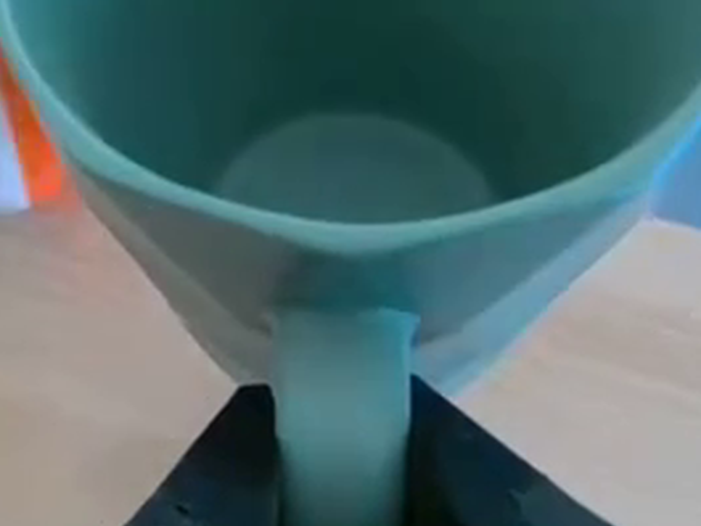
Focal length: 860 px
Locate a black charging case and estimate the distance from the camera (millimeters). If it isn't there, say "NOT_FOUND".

NOT_FOUND

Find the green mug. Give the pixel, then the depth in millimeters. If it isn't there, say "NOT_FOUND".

(376, 70), 167 mm

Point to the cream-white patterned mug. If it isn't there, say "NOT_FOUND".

NOT_FOUND

